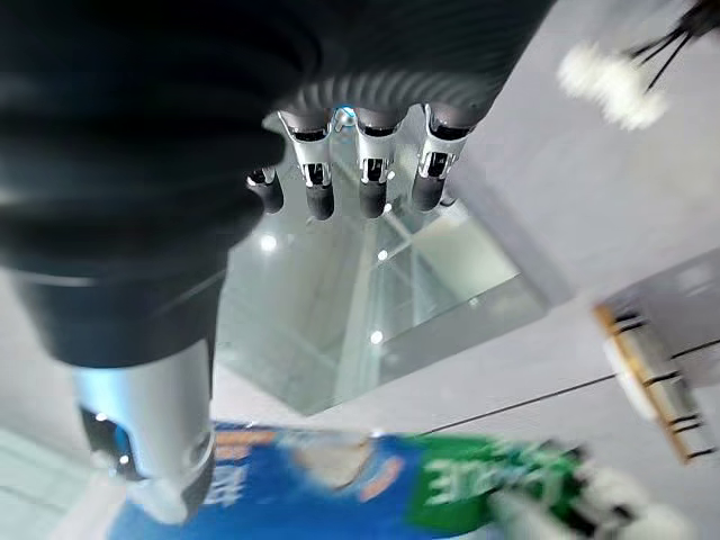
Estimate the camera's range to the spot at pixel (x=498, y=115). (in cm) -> 41.9cm
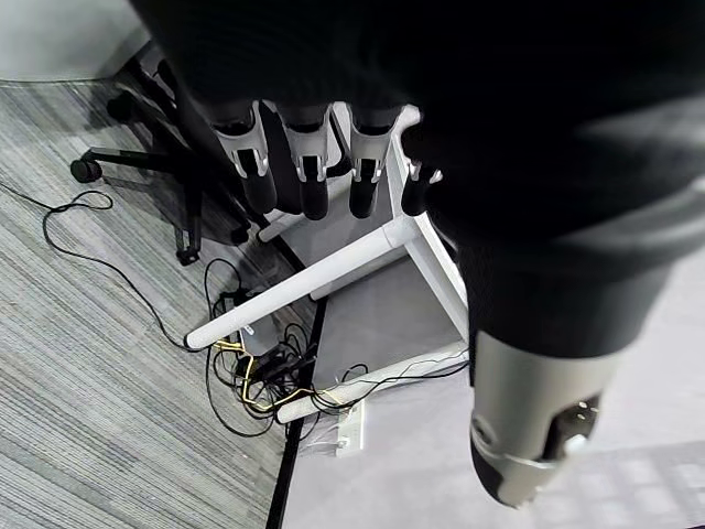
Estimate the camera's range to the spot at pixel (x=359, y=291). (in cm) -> 147.8cm
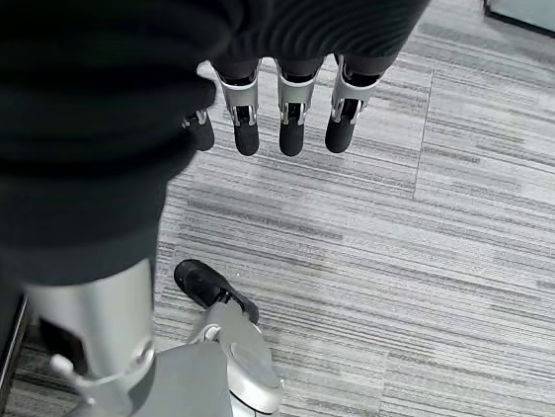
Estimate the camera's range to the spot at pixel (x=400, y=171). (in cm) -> 64.8cm
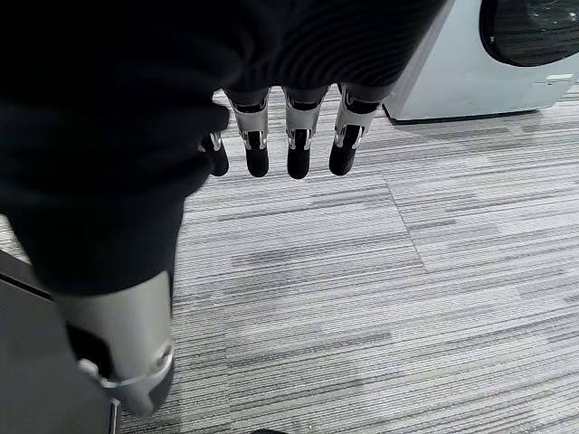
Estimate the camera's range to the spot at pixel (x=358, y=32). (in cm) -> 6.4cm
